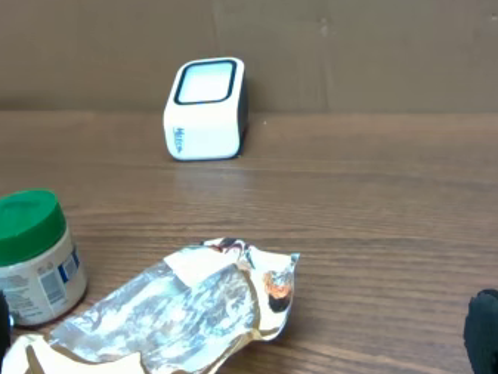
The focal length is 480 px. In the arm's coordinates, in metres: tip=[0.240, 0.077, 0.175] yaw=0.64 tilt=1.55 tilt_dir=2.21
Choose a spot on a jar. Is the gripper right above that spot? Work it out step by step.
Jar: at (18, 232)
Where the gripper would land: below the picture
Offset right in the picture ≈ -0.170 m
Offset up in the picture ≈ 0.197 m
Picture right, in the arm's axes = (cos(yaw), sin(yaw)) = (cos(0.64), sin(0.64)) = (0.802, 0.597)
Picture up, in the arm's axes = (-sin(yaw), cos(yaw)) = (-0.597, 0.802)
Move = offset right * picture right + offset up * picture up = -0.170 * (0.802, 0.597) + 0.197 * (-0.597, 0.802) = (-0.254, 0.057) m
Goal = tip + move = (0.240, 0.077) + (-0.254, 0.057) = (-0.014, 0.134) m
Distance to move = sqrt((-0.254)^2 + 0.057^2) = 0.260 m
Lined up (within 0.02 m)? 0.260 >= 0.02, so no
